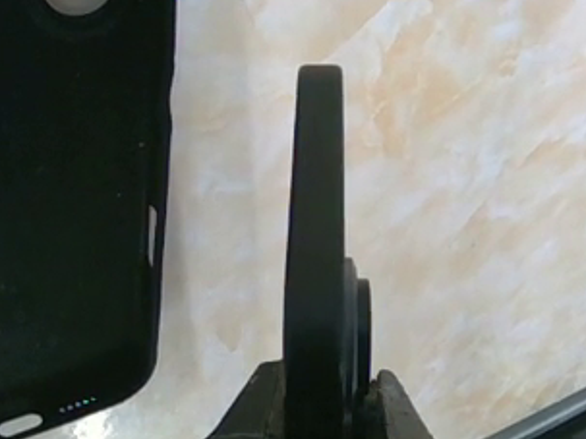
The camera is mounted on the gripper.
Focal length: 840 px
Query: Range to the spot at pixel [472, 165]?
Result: 27.9 centimetres
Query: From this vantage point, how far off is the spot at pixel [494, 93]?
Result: 26.4 centimetres
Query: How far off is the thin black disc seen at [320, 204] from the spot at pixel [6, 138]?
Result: 8.4 centimetres
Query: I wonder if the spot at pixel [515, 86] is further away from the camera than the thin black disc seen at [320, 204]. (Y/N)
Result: Y
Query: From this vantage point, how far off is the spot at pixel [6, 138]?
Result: 17.7 centimetres
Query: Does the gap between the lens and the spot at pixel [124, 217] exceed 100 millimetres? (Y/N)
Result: Y
